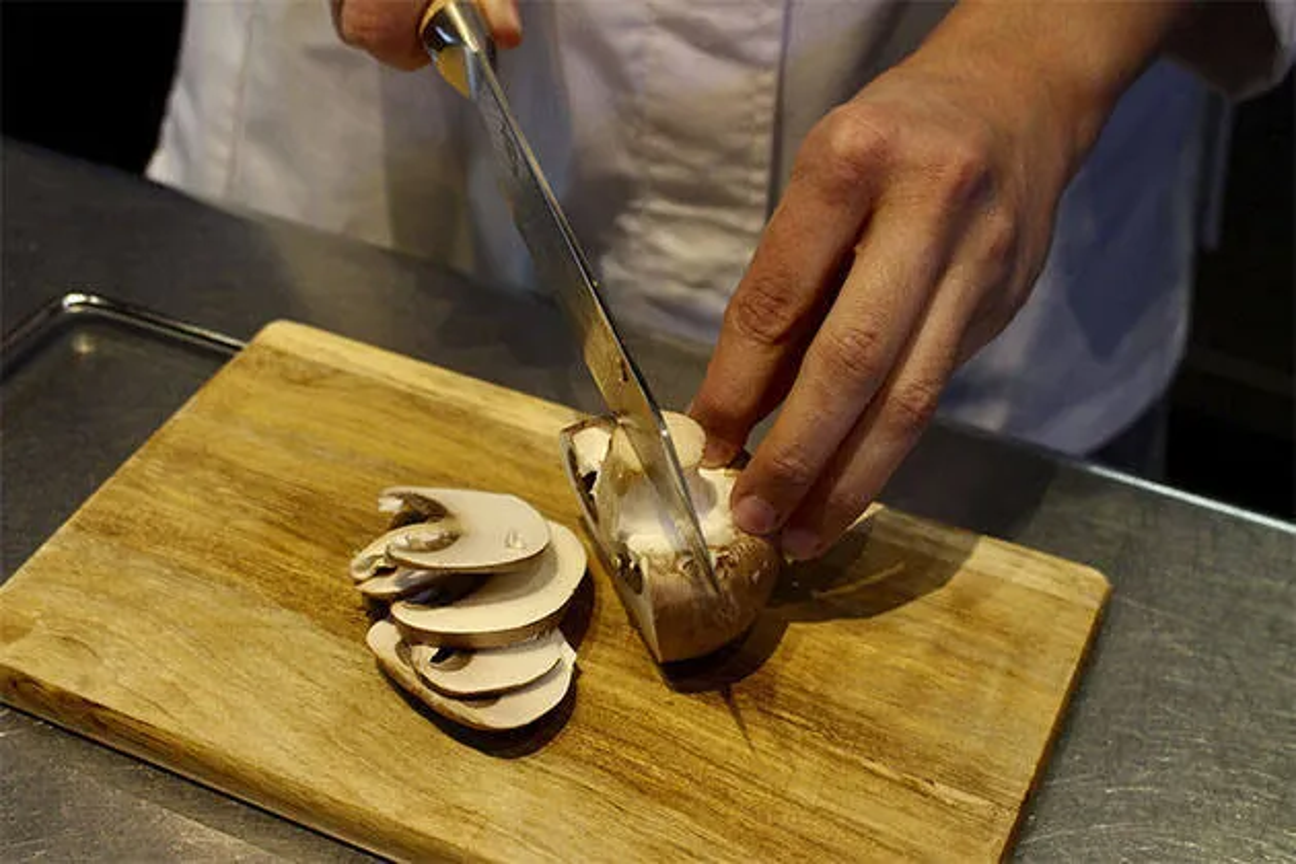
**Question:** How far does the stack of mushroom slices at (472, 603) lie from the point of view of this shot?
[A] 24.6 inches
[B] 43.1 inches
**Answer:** [A]

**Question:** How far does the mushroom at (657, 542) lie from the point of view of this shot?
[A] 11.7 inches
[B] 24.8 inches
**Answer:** [B]

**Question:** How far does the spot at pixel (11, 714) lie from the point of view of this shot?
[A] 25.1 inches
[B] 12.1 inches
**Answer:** [A]

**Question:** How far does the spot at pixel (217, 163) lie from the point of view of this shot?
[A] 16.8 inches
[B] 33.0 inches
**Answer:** [B]

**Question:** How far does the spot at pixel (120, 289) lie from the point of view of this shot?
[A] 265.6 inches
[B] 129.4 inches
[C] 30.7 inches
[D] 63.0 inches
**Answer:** [C]

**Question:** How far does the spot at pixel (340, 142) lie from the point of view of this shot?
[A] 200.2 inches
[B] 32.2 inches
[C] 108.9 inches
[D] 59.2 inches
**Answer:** [B]

